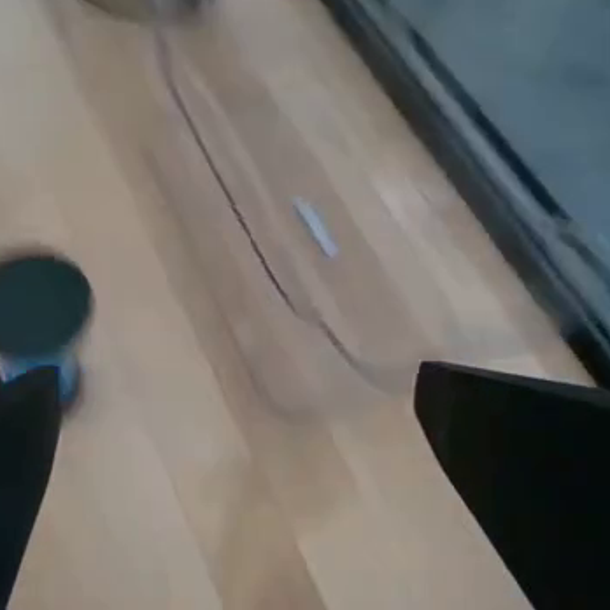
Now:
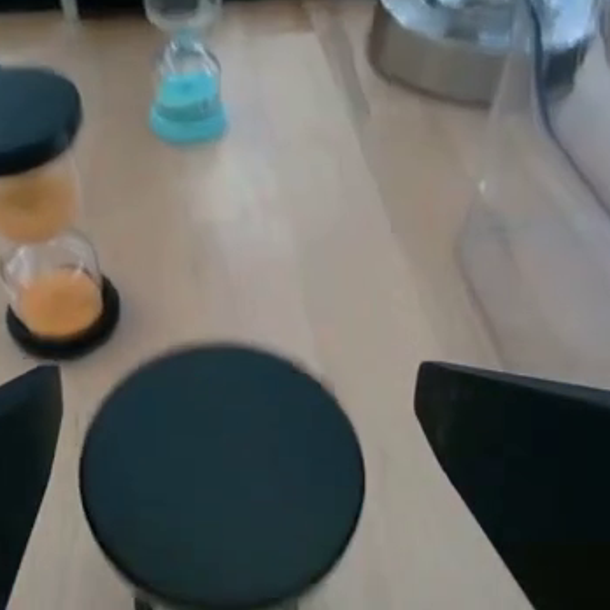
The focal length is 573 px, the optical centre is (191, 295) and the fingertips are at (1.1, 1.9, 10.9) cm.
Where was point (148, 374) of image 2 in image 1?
out of view
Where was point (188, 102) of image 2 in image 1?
out of view
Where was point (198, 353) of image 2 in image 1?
[16, 264]
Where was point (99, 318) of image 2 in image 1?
out of view
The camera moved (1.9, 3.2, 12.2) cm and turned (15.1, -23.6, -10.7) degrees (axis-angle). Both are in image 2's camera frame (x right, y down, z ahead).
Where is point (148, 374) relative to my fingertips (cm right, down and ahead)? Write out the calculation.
Match in image 1: out of view, so can't triangulate
Estimated depth ≈ 10.3 cm
Right of the camera = (x - centre x) × depth / focal length = (148 - 191) × 10.3 / 573 = -0.8 cm
Down from the camera = (y - centre y) × depth / focal length = (374 - 295) × 10.3 / 573 = 1.4 cm
From the fingertips = (right, down, depth) - fingertips = (-0.8, 1.4, 10.3) - (1.1, 1.9, 10.9) = (-1.9, -0.5, -0.6) cm
Between the fingers? yes
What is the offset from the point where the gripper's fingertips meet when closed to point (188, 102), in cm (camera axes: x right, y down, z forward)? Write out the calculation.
Match in image 1: out of view, so can't triangulate
Estimated depth ≈ 30.6 cm
Right of the camera = (x - centre x) × depth / focal length = (188 - 191) × 30.6 / 573 = -0.2 cm
Down from the camera = (y - centre y) × depth / focal length = (102 - 295) × 30.6 / 573 = -10.3 cm
From the fingertips = (right, down, depth) - fingertips = (-0.2, -10.3, 30.6) - (1.1, 1.9, 10.9) = (-1.3, -12.2, 19.7) cm
Between the fingers? no
